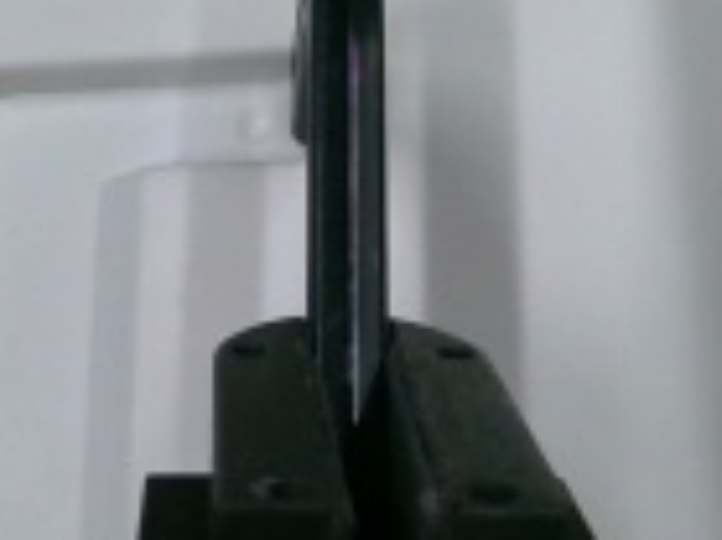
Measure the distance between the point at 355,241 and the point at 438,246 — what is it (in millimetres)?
47

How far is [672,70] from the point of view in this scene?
155 mm

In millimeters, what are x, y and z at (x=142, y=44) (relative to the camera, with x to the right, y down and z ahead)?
(-32, -32, 161)

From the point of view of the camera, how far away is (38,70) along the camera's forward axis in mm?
162

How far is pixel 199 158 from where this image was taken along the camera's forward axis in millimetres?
156

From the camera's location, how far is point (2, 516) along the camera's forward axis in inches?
5.85

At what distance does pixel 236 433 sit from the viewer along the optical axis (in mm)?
84

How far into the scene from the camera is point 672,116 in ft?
0.505

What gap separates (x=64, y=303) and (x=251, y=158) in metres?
0.033

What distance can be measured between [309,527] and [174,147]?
94 mm

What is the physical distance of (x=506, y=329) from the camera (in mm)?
148

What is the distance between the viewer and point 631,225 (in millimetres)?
150

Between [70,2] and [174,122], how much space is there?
0.079 feet

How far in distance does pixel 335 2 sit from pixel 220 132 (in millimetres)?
55

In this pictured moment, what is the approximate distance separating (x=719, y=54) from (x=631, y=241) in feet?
0.093

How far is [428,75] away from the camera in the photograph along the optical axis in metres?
0.154

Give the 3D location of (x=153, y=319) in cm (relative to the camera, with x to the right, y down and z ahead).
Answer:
(-2.8, 0.7, 14.8)

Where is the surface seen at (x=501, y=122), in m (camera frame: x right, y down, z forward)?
(0.018, -0.020, 0.155)
